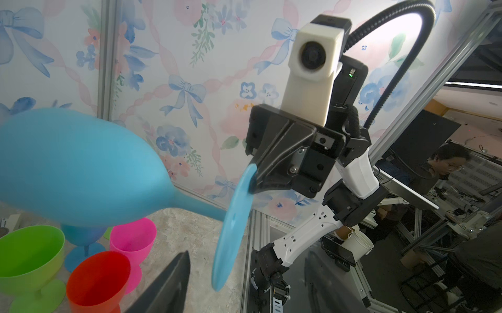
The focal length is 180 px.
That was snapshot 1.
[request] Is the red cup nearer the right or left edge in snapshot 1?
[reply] left
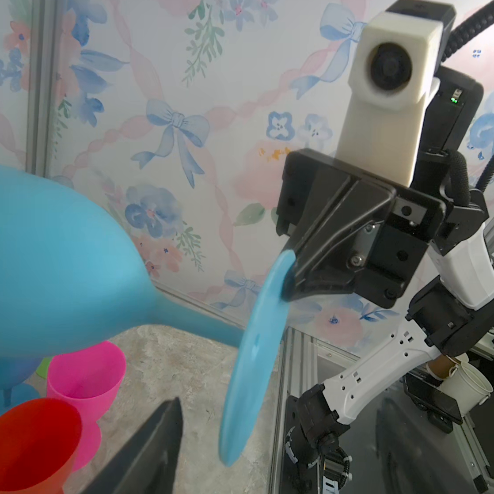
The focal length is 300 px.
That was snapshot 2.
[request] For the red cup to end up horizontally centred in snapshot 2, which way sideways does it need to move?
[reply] right
